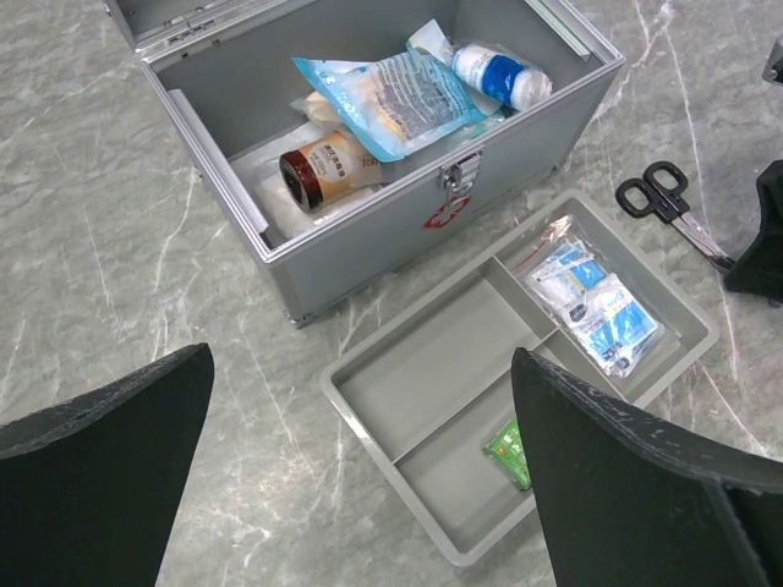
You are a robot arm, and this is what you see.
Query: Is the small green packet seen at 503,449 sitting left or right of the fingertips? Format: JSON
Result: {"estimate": "right"}
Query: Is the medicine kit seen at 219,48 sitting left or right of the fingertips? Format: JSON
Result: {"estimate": "left"}
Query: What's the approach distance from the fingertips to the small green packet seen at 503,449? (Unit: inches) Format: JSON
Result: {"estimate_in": 2.2}
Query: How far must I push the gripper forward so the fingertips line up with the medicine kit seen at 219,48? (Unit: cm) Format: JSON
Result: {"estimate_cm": 25.4}
